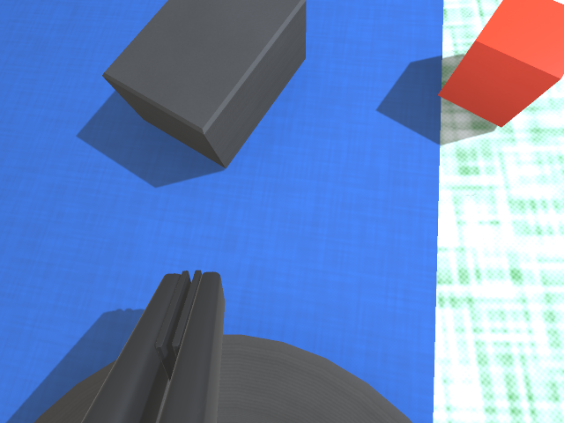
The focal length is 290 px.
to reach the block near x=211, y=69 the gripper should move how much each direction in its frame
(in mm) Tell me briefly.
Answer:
1mm to the right, 56mm up and 63mm forward.
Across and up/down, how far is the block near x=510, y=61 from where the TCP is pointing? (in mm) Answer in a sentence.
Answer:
Adjust 117mm to the right and 59mm up.
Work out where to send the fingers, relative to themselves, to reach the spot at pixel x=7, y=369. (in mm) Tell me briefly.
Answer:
Roughly 92mm to the left, 56mm down and 11mm forward.
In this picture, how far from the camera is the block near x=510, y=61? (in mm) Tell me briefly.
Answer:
111mm from the camera.
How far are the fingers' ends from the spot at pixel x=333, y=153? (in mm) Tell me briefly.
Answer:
Approximately 89mm.
